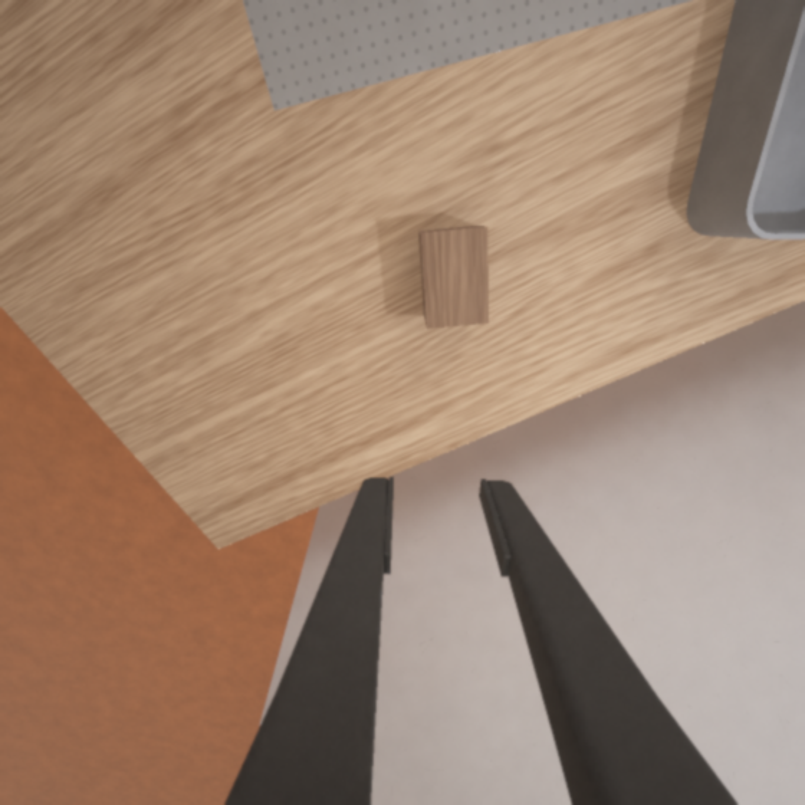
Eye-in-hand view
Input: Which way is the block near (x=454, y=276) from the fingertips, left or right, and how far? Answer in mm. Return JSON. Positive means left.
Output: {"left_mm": -33}
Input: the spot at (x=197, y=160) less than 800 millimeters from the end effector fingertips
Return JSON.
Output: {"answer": true}
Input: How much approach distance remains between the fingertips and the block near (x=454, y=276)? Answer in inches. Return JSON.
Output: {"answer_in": 10.2}
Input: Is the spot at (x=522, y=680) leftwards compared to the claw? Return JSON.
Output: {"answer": false}
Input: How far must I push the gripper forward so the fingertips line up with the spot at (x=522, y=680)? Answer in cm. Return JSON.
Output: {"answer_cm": 16.2}
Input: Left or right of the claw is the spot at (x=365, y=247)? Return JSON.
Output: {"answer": "left"}
